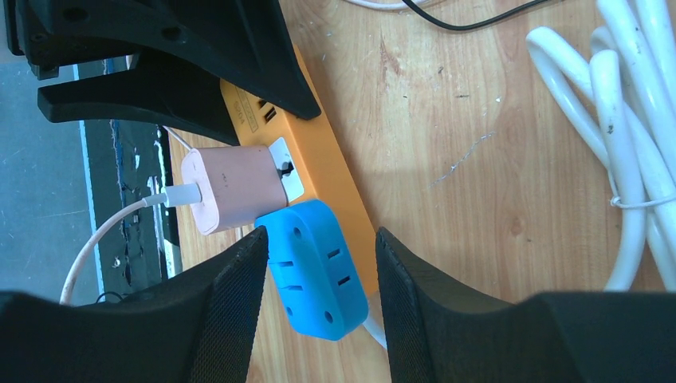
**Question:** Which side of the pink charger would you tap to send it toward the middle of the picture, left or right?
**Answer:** left

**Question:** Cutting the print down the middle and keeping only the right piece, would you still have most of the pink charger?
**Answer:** no

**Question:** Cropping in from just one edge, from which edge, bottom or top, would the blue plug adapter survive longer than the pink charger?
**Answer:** top

